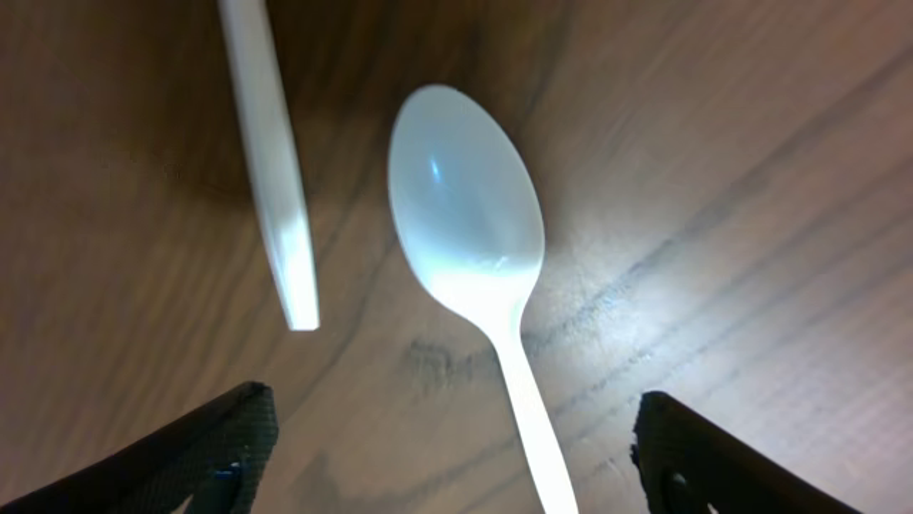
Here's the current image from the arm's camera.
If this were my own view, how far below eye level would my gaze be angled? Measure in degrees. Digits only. 66
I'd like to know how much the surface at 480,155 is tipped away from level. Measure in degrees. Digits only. 4
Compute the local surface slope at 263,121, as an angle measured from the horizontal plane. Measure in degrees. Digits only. 3
